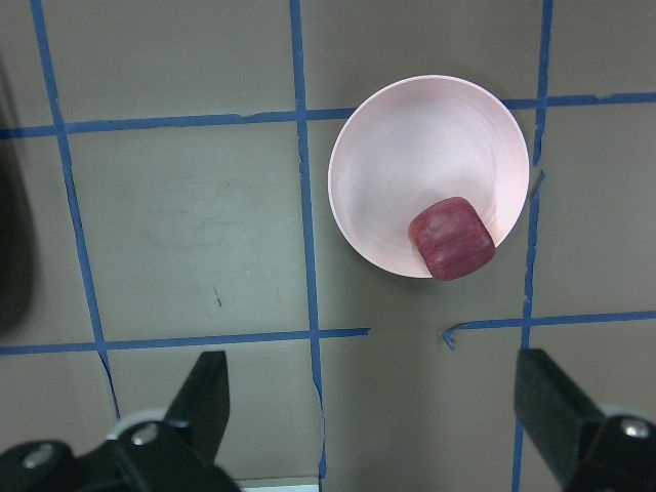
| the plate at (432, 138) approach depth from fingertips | 13.5 in |
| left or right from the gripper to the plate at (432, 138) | right |
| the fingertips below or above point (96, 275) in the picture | below |
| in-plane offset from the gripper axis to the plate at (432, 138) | 3.0 in to the right / 3.0 in up |
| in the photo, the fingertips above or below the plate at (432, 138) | below |
